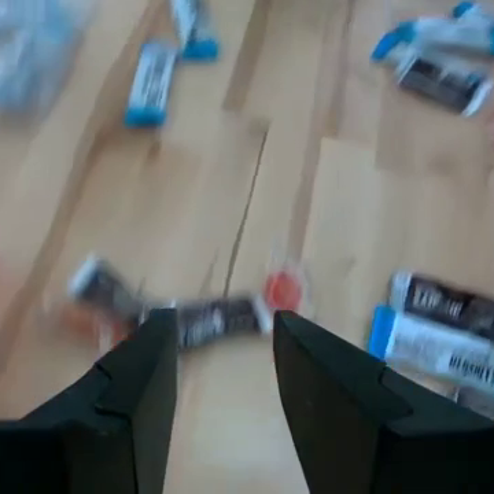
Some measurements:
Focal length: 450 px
Counting only the direction the gripper points, the dark mini bar at (210, 319) is ahead of the jaw tips by 145 mm.
